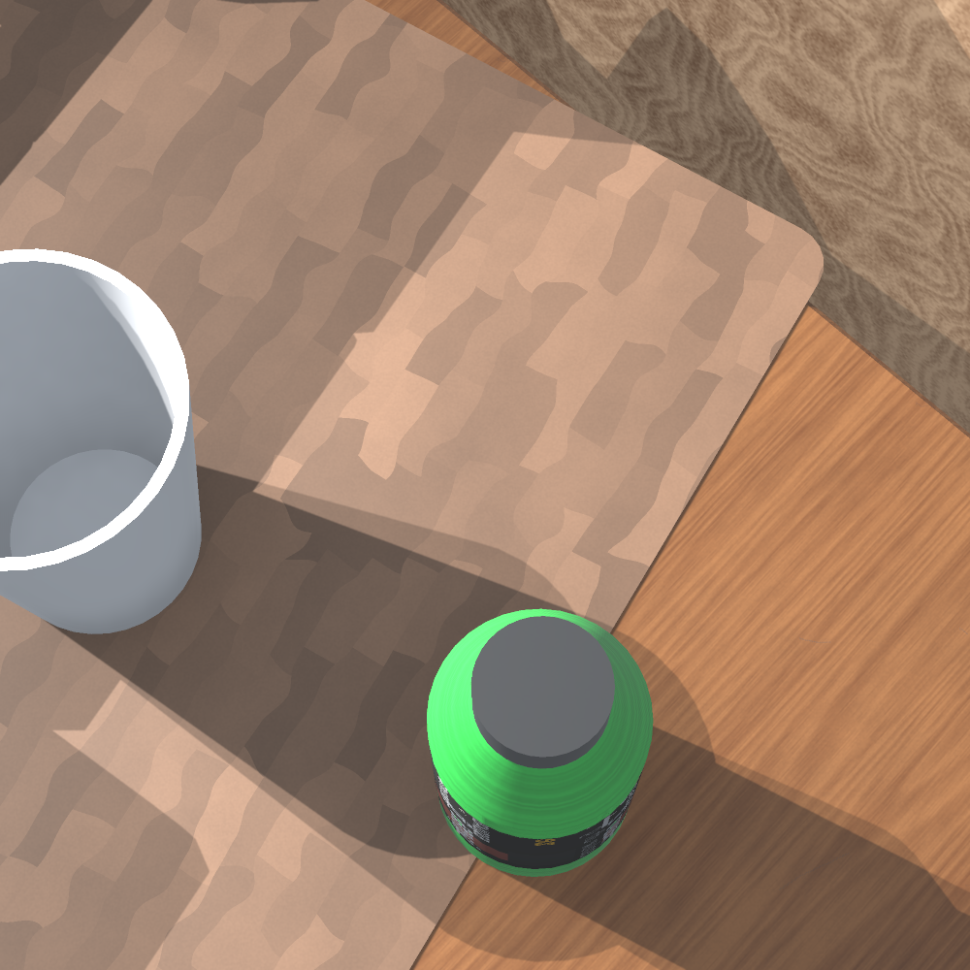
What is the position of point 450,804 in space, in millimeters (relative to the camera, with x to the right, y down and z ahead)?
(-8, 75, 463)

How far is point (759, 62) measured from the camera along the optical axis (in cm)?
101.7

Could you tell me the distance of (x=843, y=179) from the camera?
3.425 feet

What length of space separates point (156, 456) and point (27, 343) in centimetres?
5.8

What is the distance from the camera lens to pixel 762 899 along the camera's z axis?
50.4 cm

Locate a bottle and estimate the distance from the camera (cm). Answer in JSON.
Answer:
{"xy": [537, 740], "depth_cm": 41.0}

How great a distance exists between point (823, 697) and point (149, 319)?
202 mm

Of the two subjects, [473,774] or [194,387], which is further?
[194,387]

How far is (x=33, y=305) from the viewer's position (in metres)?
0.47

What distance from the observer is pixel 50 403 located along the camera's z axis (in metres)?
0.51

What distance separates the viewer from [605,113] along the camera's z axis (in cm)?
119.9

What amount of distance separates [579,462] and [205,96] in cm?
15.6

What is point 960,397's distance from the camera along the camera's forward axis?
3.707 feet

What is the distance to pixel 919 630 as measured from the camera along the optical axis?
526 millimetres

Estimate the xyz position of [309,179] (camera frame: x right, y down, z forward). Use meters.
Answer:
(-0.050, -0.087, 0.569)

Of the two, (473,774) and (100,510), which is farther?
(100,510)

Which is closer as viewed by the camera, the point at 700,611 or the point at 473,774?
the point at 473,774

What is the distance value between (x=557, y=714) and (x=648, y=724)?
0.123 ft
